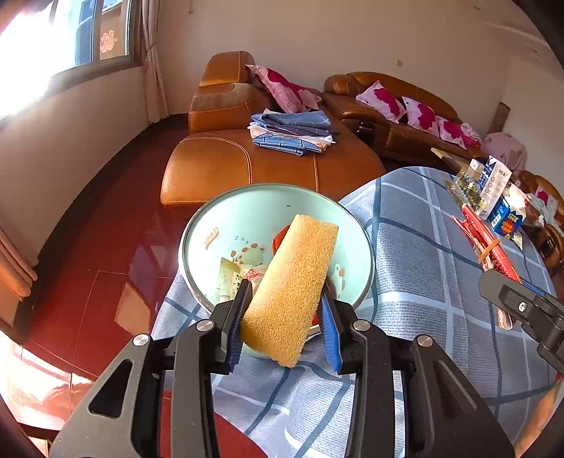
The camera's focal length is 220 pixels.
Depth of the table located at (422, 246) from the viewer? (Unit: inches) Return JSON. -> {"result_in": 9.1}
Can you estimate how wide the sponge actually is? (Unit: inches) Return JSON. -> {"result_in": 1.1}
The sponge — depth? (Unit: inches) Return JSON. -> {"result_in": 4.0}
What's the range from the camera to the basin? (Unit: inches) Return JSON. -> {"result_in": 9.8}
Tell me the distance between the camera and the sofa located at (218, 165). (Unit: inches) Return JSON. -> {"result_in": 31.3}
